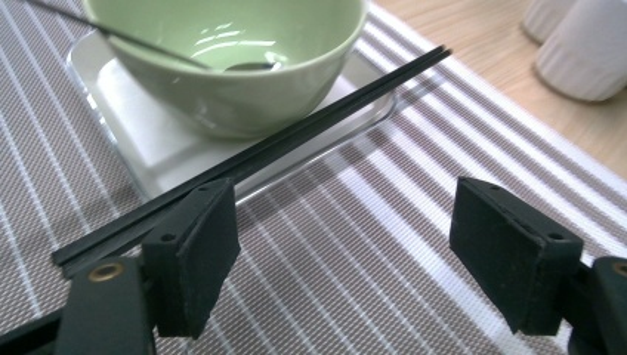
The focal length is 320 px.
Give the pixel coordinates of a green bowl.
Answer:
(235,67)

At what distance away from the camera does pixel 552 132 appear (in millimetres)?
218

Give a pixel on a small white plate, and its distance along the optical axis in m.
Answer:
(147, 139), 0.173 m

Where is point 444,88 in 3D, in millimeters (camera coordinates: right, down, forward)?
(94, -64, 230)

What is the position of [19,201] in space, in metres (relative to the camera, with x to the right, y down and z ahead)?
(-0.135, 0.011, 0.146)

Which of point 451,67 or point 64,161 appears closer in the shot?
point 64,161

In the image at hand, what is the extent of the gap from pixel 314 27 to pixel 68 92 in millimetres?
149

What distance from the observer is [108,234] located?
0.115 metres

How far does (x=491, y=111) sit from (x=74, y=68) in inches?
10.50

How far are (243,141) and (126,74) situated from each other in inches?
3.55

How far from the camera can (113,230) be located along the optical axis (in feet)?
0.383

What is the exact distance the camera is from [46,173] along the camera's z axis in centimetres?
15.6

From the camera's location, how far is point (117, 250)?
112 millimetres

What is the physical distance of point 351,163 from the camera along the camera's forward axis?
0.182m

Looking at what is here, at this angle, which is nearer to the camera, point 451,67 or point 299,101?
point 299,101

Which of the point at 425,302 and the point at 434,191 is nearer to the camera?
the point at 425,302

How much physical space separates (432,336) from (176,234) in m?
0.119

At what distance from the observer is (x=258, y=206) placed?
0.160 metres

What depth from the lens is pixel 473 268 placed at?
0.282 ft
